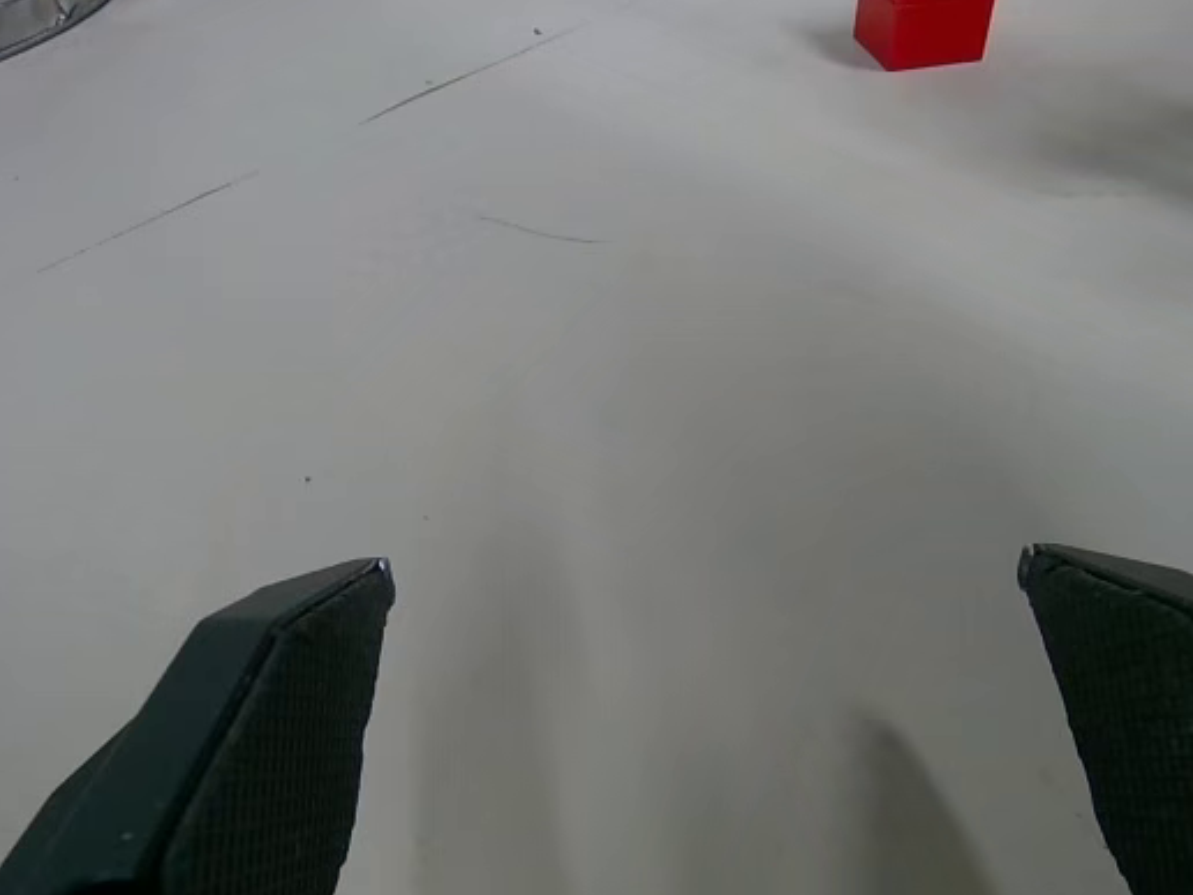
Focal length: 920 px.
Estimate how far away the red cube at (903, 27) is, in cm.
26.5
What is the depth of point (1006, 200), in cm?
20.7
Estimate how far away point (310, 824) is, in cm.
7.6
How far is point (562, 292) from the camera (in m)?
0.193
